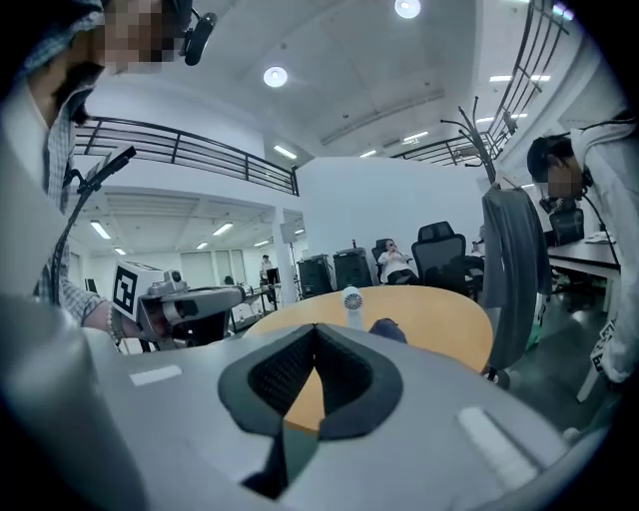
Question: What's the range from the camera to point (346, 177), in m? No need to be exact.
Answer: 2.86

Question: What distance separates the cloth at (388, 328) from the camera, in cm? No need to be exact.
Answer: 34

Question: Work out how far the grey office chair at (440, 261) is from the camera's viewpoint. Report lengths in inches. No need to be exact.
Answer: 44

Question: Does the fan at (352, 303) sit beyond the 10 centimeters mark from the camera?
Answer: Yes

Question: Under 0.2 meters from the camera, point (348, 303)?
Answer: No

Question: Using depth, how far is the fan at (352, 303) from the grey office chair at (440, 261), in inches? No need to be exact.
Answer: 49

